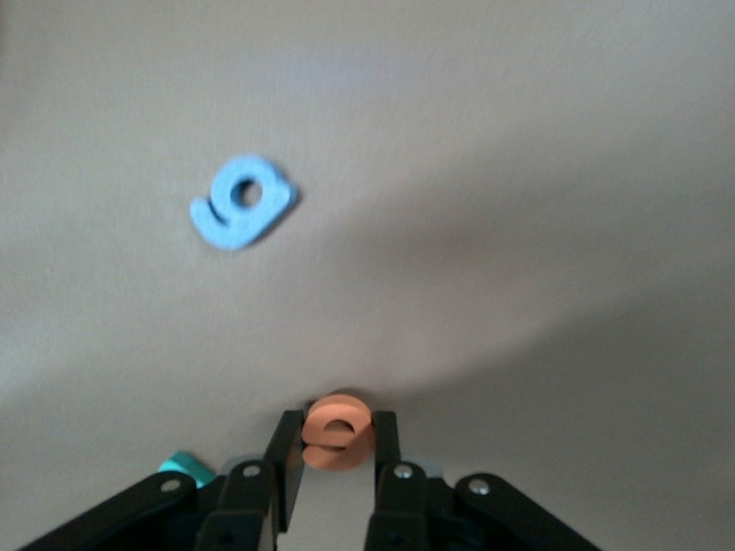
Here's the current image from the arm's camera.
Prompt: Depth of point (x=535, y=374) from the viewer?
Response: 0.159 m.

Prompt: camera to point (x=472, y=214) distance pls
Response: 0.152 m.

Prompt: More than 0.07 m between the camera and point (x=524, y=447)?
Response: Yes.

